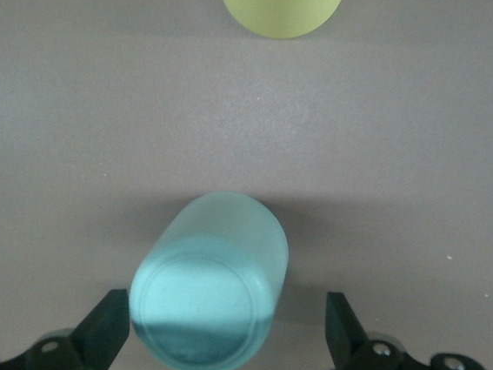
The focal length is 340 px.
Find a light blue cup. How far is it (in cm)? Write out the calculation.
Pixel: (207, 285)
Edges: (156, 243), (270, 325)
Size in the image = √((270 - 156)² + (325 - 243)²) = 140 px
Physical size ≈ 5.3 cm
Depth = focal length · physical size / size in the image = 340 · 5.3 / 140 = 12.9 cm
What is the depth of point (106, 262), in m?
0.211
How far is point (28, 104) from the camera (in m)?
0.210
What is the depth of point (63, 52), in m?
0.208
